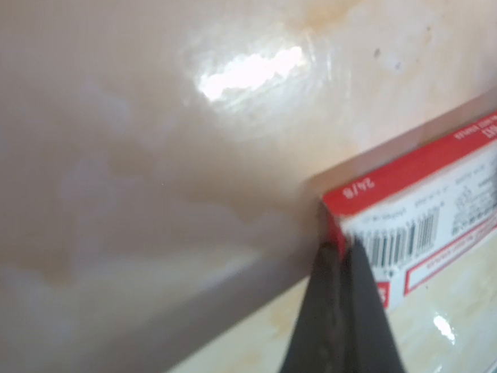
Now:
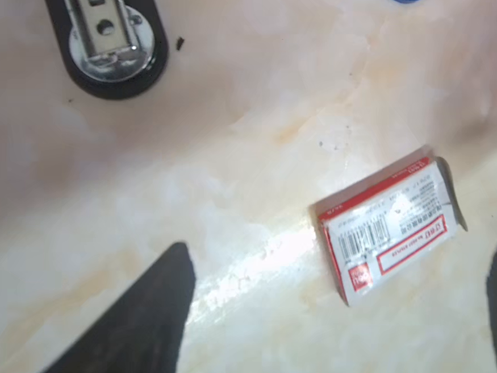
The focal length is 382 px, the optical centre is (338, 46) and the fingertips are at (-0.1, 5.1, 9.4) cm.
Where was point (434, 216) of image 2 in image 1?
[496, 208]
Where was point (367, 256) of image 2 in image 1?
[394, 271]
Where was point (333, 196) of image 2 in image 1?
[364, 157]
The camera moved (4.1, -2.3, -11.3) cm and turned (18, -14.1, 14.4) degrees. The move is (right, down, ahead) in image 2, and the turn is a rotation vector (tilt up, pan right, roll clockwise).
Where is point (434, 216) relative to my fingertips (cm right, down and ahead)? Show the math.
Match in image 1: (496, 208)
Lens distortion: small
Corrected for the turn = (496, 208) rotated by (-18, 14.1, -14.4) degrees = (749, 345)
Shift in x = 749 - 434 = 315 px
Pixels from centre = 749 - 338 = 411 px
Depth = (focal length * move right - pixels from centre * move ahead) / shift = (382 * 4.1 - 411 * (-11.3)) / 315 = (1566.2 - (-4644.3)) / 315 = 6210.5 / 315 = 19.7 cm
Right of the camera: about 5.0 cm
Down from the camera: about 8.2 cm
Offset = (right, down, depth) - fingertips = (5.0, 8.2, 19.7) - (-0.1, 5.1, 9.4) = (5.1, 3.1, 10.3) cm
Between the fingers? no
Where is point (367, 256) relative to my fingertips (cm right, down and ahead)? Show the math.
Match in image 1: (394, 271)
Lens distortion: small
Corrected for the turn = (394, 271) rotated by (-18, 14.1, -14.4) degrees = (631, 470)
Shift in x = 631 - 367 = 264 px
Pixels from centre = 631 - 338 = 293 px
Depth = (focal length * move right - pixels from centre * move ahead) / shift = (382 * 4.1 - 293 * (-11.3)) / 264 = (1566.2 - (-3310.9)) / 264 = 4877.1 / 264 = 18.5 cm
Right of the camera: about 1.4 cm
Down from the camera: about 9.5 cm
Offset = (right, down, depth) - fingertips = (1.4, 9.5, 18.5) - (-0.1, 5.1, 9.4) = (1.5, 4.4, 9.1) cm
Between the fingers? no
